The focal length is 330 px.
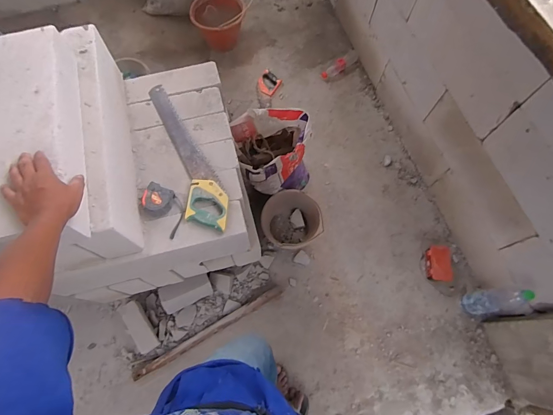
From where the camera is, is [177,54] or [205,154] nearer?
[205,154]

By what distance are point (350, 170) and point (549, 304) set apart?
0.869m

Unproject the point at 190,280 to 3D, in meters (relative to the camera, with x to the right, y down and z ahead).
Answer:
(-0.351, 0.296, 1.310)

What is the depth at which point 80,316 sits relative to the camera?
53.21 inches

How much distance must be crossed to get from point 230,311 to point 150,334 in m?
0.322

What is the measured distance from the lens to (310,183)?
161.7cm

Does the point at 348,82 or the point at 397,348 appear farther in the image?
the point at 348,82

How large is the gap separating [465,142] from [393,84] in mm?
503

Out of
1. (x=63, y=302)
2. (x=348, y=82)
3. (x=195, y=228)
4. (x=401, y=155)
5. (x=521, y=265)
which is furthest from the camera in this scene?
(x=348, y=82)

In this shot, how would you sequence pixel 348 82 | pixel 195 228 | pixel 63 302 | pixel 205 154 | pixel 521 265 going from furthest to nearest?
pixel 348 82 > pixel 63 302 > pixel 521 265 > pixel 205 154 > pixel 195 228

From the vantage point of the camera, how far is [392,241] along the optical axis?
1.491m

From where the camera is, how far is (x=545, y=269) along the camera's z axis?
1096mm

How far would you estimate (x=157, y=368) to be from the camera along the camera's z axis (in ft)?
4.115

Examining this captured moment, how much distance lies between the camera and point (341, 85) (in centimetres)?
180.7

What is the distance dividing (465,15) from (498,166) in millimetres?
511

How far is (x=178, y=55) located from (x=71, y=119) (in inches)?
55.41

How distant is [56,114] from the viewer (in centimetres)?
64.7

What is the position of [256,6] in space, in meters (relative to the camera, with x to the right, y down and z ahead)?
(-0.126, -1.210, 1.988)

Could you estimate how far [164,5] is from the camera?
187.8 cm

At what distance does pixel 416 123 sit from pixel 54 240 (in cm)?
149.5

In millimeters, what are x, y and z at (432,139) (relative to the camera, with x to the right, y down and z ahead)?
(679, -298, 1467)

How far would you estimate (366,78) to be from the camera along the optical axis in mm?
1817

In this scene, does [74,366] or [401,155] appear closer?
[74,366]
